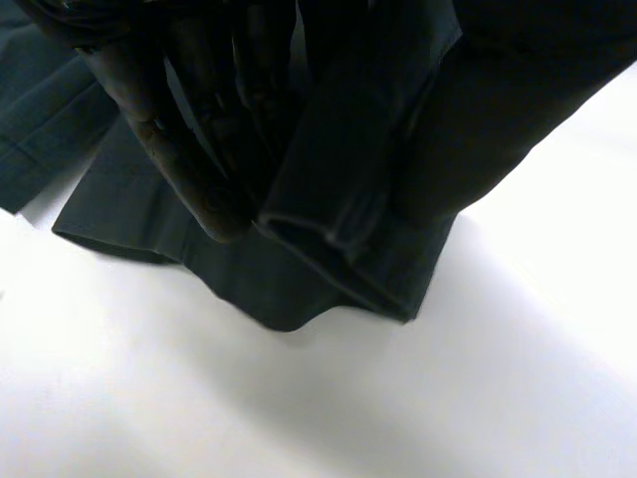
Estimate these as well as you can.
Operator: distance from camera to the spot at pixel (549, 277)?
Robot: 7.2 inches
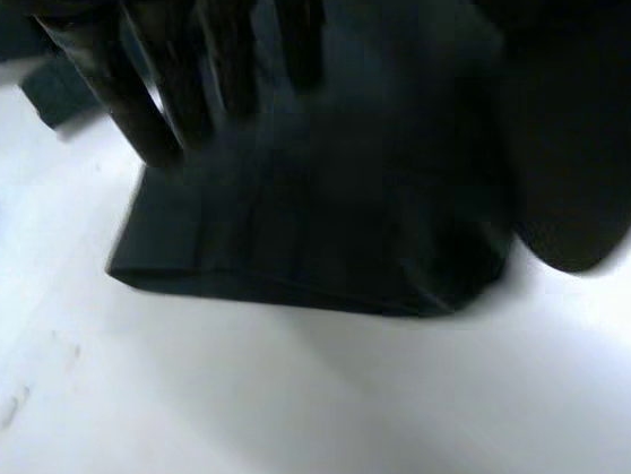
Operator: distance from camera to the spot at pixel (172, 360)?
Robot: 8.7 inches
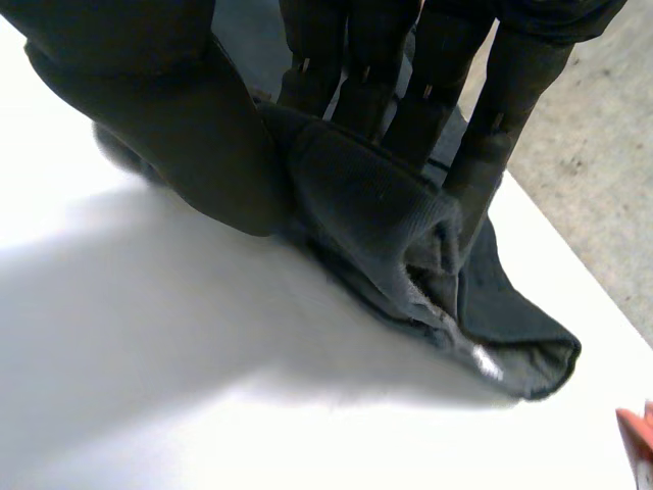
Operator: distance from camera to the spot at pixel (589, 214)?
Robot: 21.8 inches
